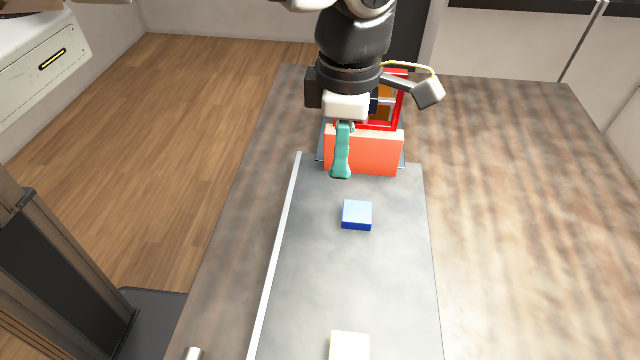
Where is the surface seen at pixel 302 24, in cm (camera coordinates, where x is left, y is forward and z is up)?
(15.9, 321.7, 140.9)

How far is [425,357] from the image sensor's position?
405 mm

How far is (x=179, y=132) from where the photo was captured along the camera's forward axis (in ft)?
7.822

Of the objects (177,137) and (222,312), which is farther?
(177,137)

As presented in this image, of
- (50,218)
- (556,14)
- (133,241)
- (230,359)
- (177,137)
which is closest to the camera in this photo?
(230,359)

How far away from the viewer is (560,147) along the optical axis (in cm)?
70.6

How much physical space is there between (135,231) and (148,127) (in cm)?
88.9

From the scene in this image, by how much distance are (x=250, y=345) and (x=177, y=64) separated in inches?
121.19

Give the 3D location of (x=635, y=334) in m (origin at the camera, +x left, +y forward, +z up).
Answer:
(-0.402, 0.452, -0.197)

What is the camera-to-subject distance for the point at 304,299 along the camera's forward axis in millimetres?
451

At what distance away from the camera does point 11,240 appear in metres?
0.765

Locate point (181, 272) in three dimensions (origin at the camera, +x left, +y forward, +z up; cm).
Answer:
(64.9, 166.3, -43.3)

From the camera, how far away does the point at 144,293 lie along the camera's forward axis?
1329 mm

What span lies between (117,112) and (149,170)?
72.0 cm

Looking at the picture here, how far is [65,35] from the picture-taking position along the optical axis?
1.786 ft

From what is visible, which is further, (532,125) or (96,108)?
(96,108)

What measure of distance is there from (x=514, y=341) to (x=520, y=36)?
2054 mm

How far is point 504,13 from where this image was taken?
192.3 centimetres

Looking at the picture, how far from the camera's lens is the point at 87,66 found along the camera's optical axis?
273.7 cm

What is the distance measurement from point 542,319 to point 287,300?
1.095ft

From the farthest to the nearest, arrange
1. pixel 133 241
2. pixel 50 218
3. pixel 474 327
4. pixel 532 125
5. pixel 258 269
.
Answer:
pixel 133 241 → pixel 50 218 → pixel 532 125 → pixel 258 269 → pixel 474 327

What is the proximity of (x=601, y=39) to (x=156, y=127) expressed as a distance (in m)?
2.739

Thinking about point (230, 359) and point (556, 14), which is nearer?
point (230, 359)
